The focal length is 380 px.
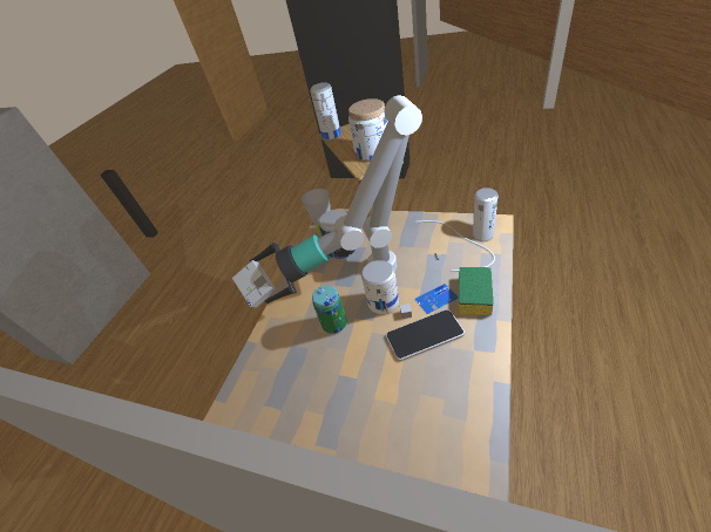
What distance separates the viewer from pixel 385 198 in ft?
2.692

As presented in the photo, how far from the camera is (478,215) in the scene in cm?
93.8

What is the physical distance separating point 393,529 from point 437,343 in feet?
1.923

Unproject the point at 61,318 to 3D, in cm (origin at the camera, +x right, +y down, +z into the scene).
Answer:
(-141.9, 25.2, 181.6)

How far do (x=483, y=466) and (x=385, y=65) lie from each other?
2.006 m

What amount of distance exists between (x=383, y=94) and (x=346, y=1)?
1.581ft

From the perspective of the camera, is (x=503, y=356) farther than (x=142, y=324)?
No

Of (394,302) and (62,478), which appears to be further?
(62,478)

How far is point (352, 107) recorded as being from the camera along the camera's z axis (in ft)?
2.826

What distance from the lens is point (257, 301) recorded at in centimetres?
87.9

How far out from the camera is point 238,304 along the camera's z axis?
1.986 meters

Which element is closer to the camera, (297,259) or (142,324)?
(297,259)

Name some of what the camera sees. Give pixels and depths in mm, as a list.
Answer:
- phone (424, 334): 814 mm
- cup (316, 198): 1157 mm
- box (254, 284): 882 mm
- can (325, 110): 957 mm

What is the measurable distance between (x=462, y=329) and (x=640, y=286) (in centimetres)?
130.2

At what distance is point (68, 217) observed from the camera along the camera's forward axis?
1807mm

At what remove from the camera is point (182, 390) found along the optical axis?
1672mm

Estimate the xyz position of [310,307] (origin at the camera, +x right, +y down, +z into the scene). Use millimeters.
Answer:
(-111, 103, 934)

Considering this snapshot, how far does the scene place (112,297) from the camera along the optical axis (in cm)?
205.9
